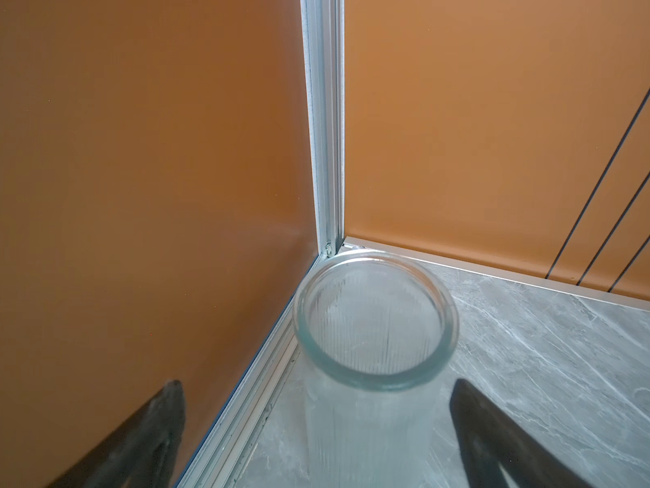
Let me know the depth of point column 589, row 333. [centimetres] 32.8
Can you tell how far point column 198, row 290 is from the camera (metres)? 0.254
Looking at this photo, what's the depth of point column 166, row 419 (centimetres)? 8.1
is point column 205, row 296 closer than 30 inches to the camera yep
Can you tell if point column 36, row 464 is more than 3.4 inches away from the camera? yep
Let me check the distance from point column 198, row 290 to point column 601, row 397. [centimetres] 39.9
